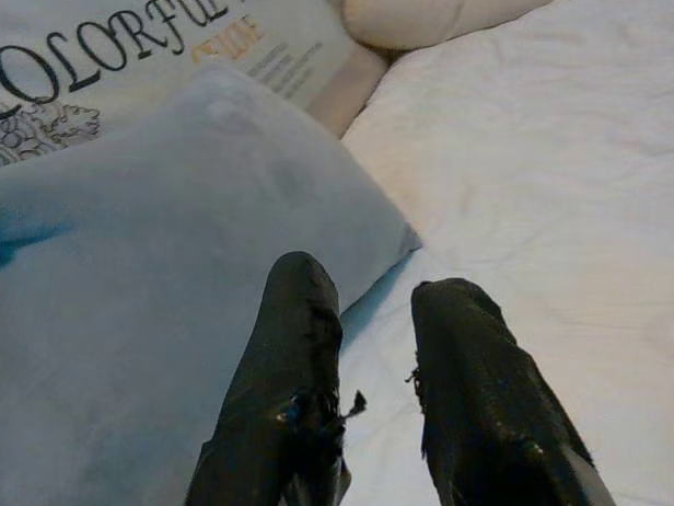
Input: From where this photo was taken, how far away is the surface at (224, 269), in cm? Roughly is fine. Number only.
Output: 29
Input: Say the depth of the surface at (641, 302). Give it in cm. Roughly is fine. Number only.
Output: 28
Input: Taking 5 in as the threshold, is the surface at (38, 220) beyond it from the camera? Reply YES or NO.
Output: YES
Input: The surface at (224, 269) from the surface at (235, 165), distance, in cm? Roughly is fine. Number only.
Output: 8
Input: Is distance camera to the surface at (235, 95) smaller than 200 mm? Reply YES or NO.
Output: NO
